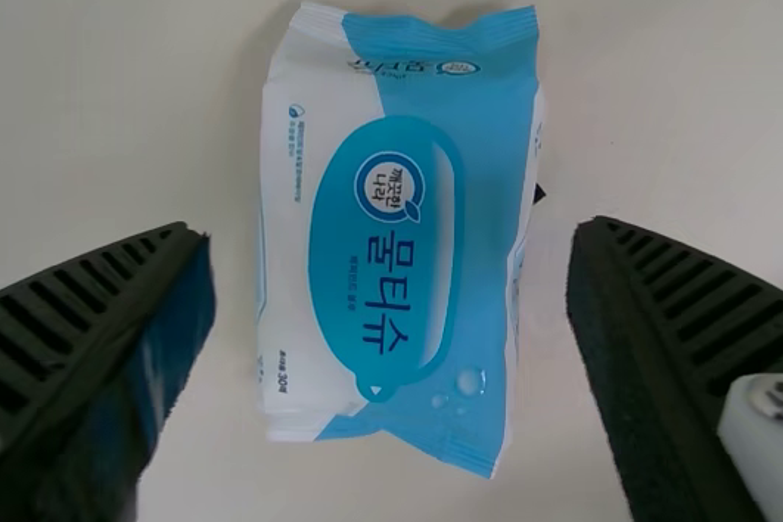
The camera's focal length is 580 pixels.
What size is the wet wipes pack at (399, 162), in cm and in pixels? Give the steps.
Actual span ≈ 13.2 cm
Endpoints: (387, 431), (406, 17)
Span in the image = √((406 − 387)² + (431 − 17)²) = 414 px
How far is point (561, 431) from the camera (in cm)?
21.6
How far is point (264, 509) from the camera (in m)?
0.24
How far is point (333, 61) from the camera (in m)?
0.17
